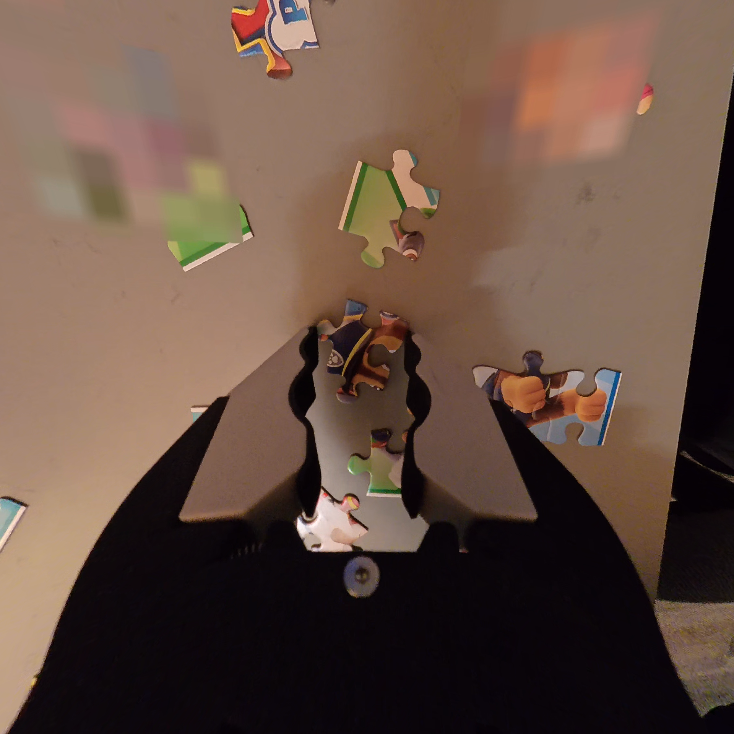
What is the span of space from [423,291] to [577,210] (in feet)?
0.265

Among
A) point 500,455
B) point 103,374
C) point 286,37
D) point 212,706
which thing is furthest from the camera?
point 103,374

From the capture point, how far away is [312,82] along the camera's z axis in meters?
0.130

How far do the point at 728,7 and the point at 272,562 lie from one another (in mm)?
262

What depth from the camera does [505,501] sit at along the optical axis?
0.216ft

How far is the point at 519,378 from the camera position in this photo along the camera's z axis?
0.163 metres

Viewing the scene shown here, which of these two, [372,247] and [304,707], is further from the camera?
[372,247]

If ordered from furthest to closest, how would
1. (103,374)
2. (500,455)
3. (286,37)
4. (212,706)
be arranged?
(103,374)
(286,37)
(500,455)
(212,706)

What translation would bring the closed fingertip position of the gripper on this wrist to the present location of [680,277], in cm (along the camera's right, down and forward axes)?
(15.8, -3.0, 0.2)

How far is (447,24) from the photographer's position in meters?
0.127

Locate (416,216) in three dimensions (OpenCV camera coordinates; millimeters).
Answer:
(23, -70, 144)

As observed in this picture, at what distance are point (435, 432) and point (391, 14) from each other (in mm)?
167

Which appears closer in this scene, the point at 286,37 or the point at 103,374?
the point at 286,37

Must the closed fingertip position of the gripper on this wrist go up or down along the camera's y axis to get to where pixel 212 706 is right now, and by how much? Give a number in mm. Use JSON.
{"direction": "down", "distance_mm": 56}

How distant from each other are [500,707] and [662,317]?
195 mm

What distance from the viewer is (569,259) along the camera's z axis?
15.1cm

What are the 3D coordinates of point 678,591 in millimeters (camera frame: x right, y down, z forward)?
(248, 179, 245)

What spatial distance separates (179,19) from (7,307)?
14.6 cm

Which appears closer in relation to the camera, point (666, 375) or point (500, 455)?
point (500, 455)

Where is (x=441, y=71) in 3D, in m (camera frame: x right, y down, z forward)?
(0.032, -0.125, 0.131)

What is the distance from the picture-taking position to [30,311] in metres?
0.144

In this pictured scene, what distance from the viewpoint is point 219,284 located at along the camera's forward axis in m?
0.146

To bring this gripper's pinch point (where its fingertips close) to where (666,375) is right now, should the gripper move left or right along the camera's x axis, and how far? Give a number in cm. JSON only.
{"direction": "right", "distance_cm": 16.2}

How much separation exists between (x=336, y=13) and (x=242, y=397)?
0.517 feet

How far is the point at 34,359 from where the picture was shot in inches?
5.87

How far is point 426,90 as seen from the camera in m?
0.132

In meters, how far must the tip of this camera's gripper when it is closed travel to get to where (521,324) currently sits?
0.079
